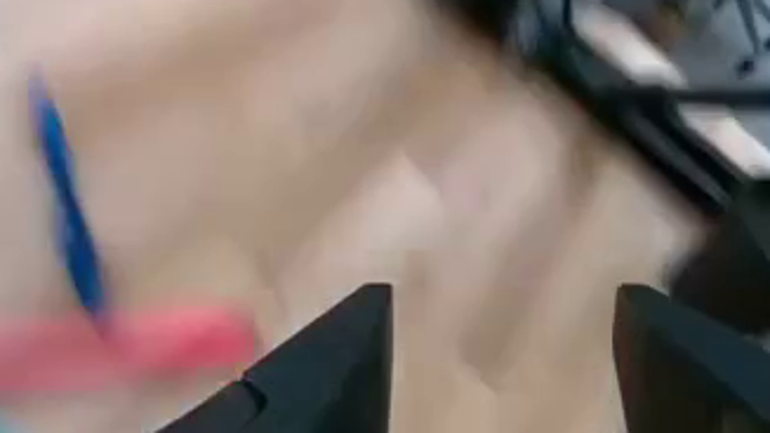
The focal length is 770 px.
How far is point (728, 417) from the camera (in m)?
0.072
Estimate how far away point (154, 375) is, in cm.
36.5
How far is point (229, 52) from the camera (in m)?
0.515
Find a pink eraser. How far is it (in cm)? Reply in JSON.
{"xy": [43, 356], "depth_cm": 34.5}
